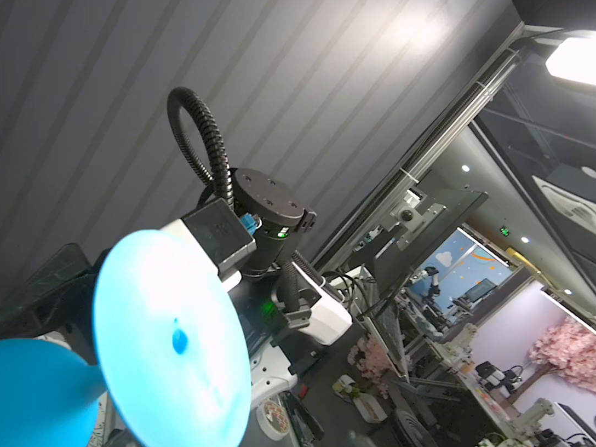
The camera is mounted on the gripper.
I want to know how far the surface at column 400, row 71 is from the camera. Somewhere near 27.5 in.
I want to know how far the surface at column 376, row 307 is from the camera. Somewhere near 24.7 in.
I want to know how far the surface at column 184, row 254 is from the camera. Somewhere near 5.4 in.
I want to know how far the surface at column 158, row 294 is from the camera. Somewhere near 4.5 in.
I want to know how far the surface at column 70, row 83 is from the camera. Somewhere near 20.4 in.
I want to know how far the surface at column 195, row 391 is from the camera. Somewhere near 4.4 in.
